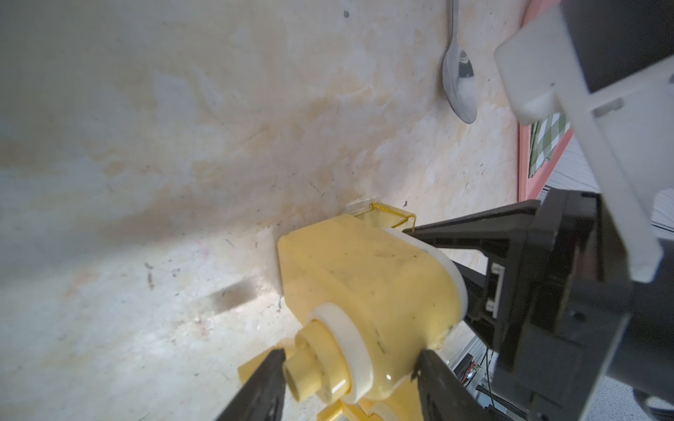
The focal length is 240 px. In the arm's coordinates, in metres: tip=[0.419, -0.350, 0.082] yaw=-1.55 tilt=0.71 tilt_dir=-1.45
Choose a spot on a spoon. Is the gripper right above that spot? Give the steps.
Spoon: pixel (460, 84)
Going straight down, the gripper lands at: (341, 350)
Gap right in the picture ≈ 0.155 m
Gap up in the picture ≈ 0.100 m
Picture right, in the arm's axes = (cos(yaw), sin(yaw)) = (cos(-1.55), sin(-1.55)) = (0.021, -1.000)
Picture up, in the arm's axes = (-sin(yaw), cos(yaw)) = (1.000, 0.021)
Move = gap right * picture right + gap up * picture up = 0.155 * (0.021, -1.000) + 0.100 * (1.000, 0.021) = (0.103, -0.153) m
Target = tip + move = (0.419, -0.350) + (0.103, -0.153) = (0.522, -0.503) m
Distance to move = sqrt(0.103^2 + (-0.153)^2) = 0.184 m
Lined up (within 0.02 m)? 0.184 >= 0.02, so no
